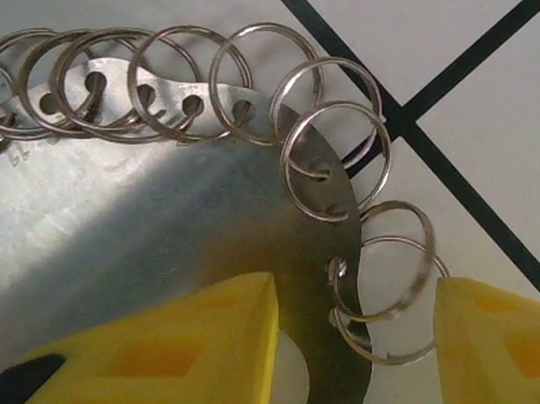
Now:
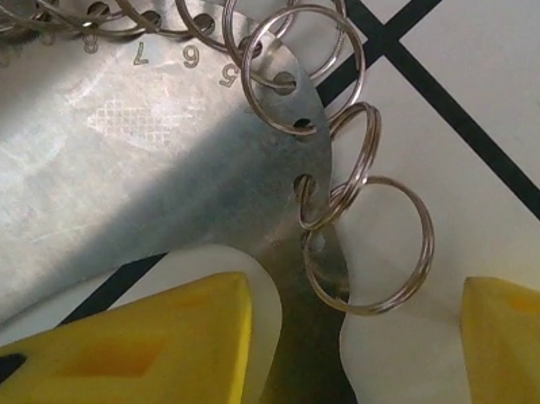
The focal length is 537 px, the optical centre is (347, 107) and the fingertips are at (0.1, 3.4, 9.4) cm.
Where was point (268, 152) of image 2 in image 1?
[302, 234]
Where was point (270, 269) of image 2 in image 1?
[299, 343]
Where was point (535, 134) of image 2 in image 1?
[538, 212]
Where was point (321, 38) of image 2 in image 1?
[352, 125]
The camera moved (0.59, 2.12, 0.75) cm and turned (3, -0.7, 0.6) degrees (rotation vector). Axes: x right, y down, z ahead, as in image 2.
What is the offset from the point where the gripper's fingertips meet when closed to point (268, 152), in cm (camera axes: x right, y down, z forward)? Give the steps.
Match in image 1: (302, 234)
Lens distortion: small
Without the rotation = (302, 234) rotated by (-3, 0.7, -0.6) degrees = (310, 264)
Parallax in y = 264 − 152 = 112 px
Pixels from centre = 264 − 107 = 157 px
Depth = (focal length × move down − pixels from centre × move ahead) ÷ parallax = (537 × 2.12 − 157 × 0.75) ÷ 112 = (1138.44 − 117.75) ÷ 112 = 1020.69 ÷ 112 = 9.1 cm
Right of the camera = (x − centre x) × depth ÷ focal length = (268 − 347) × 9.1 ÷ 537 = -1.3 cm
Down from the camera = (y − centre y) × depth ÷ focal length = (152 − 107) × 9.1 ÷ 537 = 0.8 cm
Offset = (right, down, depth) − fingertips = (-1.3, 0.8, 9.1) − (0.1, 3.4, 9.4) = (-1.4, -2.6, -0.3) cm
If I closed now, would that point be between the fingertips? no
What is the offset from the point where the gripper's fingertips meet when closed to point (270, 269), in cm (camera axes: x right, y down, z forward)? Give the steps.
Match in image 1: (299, 343)
Lens distortion: small
Without the rotation = (299, 343) rotated by (-3, 0.7, -0.6) degrees = (307, 378)
Parallax in y = 378 − 269 = 109 px
Pixels from centre = 378 − 107 = 271 px
Depth = (focal length × move down − pixels from centre × move ahead) ÷ parallax = (537 × 2.12 − 271 × 0.75) ÷ 109 = (1138.44 − 203.25) ÷ 109 = 935.19 ÷ 109 = 8.6 cm
Right of the camera = (x − centre x) × depth ÷ focal length = (270 − 347) × 8.6 ÷ 537 = -1.2 cm
Down from the camera = (y − centre y) × depth ÷ focal length = (269 − 107) × 8.6 ÷ 537 = 2.6 cm
Offset = (right, down, depth) − fingertips = (-1.2, 2.6, 8.6) − (0.1, 3.4, 9.4) = (-1.3, -0.8, -0.8) cm
If I closed now, would that point be between the fingertips? maybe
